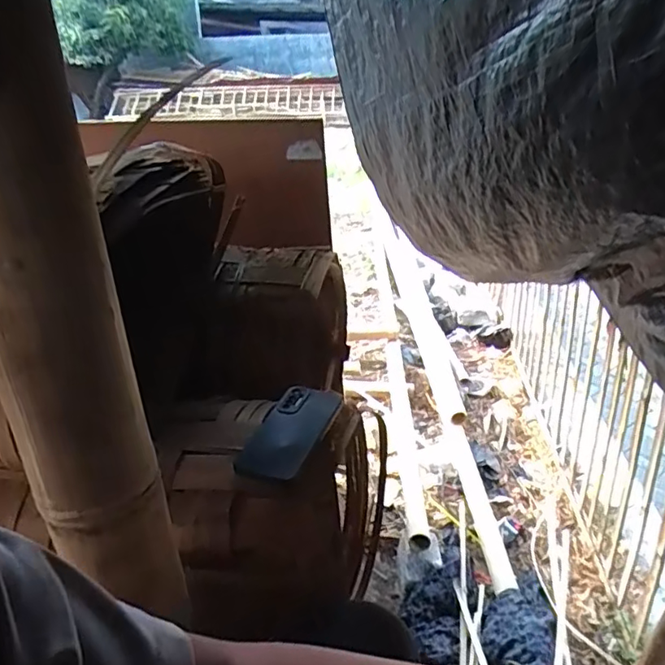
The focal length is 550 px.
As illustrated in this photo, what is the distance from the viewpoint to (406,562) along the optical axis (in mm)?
1564

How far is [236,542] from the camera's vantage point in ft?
1.933

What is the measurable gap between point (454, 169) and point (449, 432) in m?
1.362

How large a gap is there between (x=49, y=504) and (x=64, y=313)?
0.141 m

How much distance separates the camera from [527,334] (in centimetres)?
274.6

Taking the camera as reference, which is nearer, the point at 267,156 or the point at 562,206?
the point at 562,206

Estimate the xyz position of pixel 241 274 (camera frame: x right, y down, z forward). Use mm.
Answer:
(-156, -100, 953)

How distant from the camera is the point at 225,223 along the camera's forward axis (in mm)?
1016

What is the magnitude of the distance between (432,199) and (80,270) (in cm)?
104.5

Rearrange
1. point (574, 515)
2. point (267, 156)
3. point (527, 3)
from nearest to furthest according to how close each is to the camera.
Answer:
point (527, 3), point (267, 156), point (574, 515)

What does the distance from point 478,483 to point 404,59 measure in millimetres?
1424

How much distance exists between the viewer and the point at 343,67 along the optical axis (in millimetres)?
1490

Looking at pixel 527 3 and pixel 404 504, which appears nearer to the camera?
pixel 527 3

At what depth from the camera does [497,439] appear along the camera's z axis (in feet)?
7.381

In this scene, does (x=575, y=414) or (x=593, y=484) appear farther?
(x=575, y=414)

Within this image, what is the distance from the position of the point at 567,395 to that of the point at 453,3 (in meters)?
1.692

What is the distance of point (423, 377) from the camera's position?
2.612 m

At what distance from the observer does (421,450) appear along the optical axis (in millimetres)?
2148

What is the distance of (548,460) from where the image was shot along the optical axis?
6.985ft

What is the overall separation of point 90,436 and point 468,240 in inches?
42.35

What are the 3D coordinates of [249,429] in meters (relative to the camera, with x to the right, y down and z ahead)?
(-0.103, 0.122, 0.693)

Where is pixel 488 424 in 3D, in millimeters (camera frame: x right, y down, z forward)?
(665, 392, 2351)

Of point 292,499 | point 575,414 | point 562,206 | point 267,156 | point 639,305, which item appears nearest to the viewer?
point 292,499
